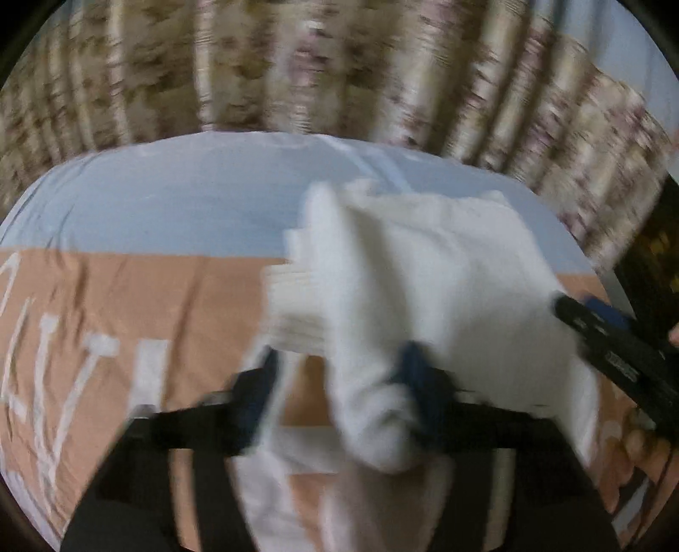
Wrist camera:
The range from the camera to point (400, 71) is 38.0 cm.
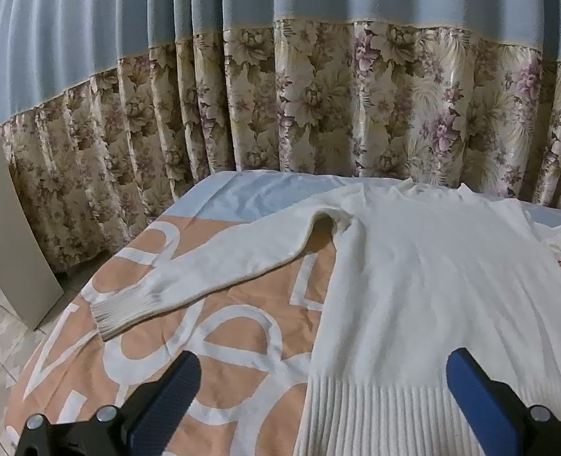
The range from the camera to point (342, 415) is 20.1 cm.
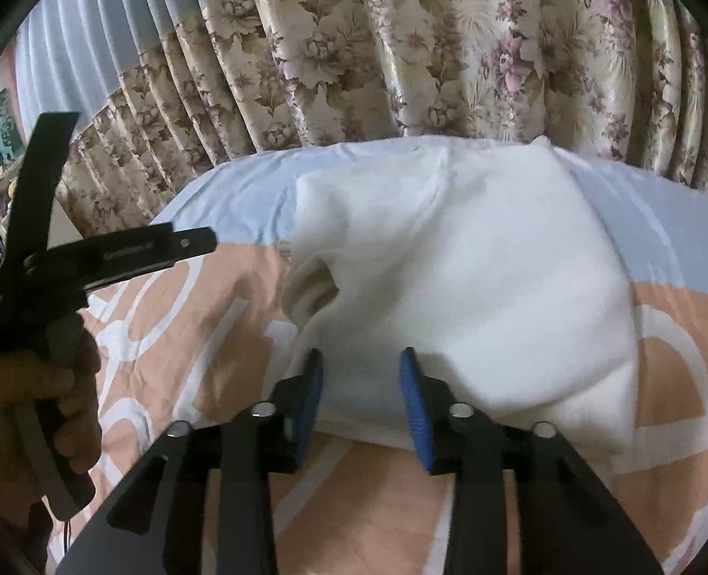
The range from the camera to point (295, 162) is 38.0 cm.
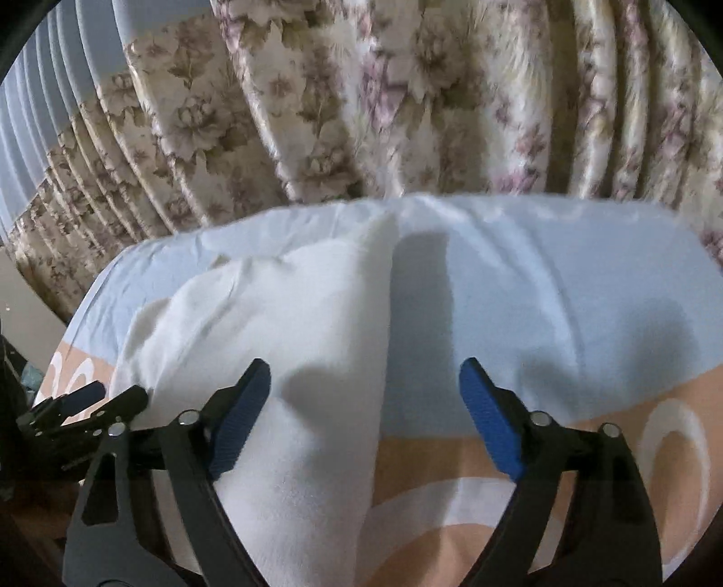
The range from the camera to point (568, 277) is 17.6 cm.
